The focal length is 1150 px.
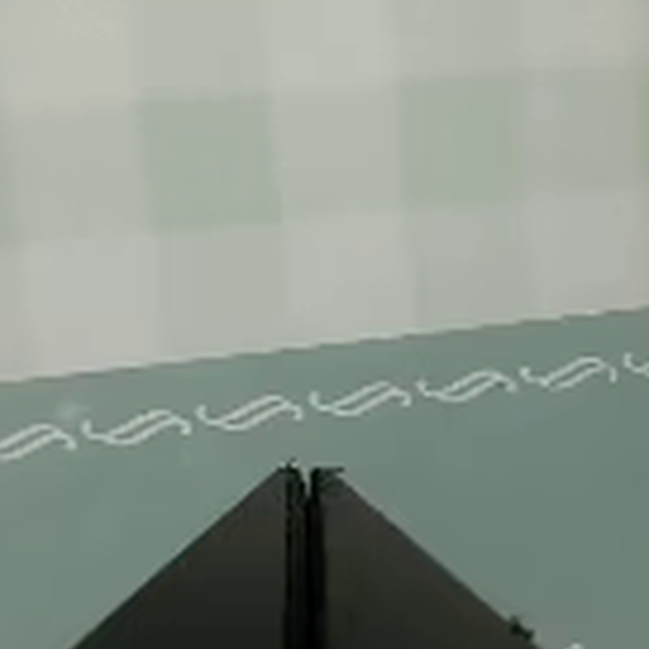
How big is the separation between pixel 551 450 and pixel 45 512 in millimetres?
162

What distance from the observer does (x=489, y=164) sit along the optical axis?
1.189 feet

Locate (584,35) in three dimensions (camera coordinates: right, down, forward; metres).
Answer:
(0.083, -0.092, 0.365)

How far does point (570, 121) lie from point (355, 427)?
4.69 inches

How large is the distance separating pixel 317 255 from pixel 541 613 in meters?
0.141

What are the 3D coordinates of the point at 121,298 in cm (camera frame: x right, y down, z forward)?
(-6.1, -0.8, 34.5)

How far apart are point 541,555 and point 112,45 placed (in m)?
0.211

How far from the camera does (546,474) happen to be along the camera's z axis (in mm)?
376

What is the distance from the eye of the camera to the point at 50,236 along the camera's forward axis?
339 millimetres

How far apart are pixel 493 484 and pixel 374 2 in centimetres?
15.7

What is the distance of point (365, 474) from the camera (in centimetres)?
36.4

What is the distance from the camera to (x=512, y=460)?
1.224 ft

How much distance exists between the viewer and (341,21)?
1.148 feet

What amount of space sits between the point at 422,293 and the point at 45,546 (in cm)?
14.0

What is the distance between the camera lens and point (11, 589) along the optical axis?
0.349 metres

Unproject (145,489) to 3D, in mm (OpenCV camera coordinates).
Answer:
(-55, 51, 353)

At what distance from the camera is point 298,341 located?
1.169ft

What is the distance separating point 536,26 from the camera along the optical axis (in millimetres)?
362
